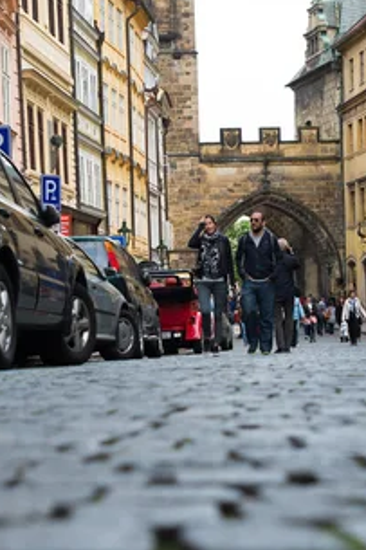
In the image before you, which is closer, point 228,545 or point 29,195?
point 228,545

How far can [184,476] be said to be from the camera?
13.1 feet

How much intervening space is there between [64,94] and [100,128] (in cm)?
841

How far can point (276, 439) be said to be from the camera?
5068 mm

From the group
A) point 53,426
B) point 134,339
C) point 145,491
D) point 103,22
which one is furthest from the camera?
point 103,22

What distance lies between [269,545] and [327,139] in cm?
7677

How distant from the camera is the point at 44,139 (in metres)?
37.8

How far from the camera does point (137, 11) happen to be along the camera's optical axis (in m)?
56.8

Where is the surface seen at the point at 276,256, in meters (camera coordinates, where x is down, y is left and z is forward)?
(-0.22, -1.17, 17.49)

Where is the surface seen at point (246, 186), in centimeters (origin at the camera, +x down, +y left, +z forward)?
(-497, -355, 7922)

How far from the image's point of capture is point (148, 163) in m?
63.4

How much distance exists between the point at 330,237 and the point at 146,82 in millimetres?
17958

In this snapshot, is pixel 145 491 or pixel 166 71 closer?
pixel 145 491

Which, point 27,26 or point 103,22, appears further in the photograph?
point 103,22

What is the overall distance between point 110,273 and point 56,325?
5.12m

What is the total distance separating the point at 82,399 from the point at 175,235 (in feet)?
231

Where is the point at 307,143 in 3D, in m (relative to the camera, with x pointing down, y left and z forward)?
(-7.32, -6.93, 78.51)

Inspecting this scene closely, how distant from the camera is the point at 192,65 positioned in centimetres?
7800

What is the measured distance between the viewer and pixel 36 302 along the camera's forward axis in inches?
463

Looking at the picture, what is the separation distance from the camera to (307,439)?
5.04m

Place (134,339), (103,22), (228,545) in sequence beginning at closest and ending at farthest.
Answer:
(228,545)
(134,339)
(103,22)

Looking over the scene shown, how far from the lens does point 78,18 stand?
1738 inches

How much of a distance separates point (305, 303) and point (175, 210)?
13.5 metres
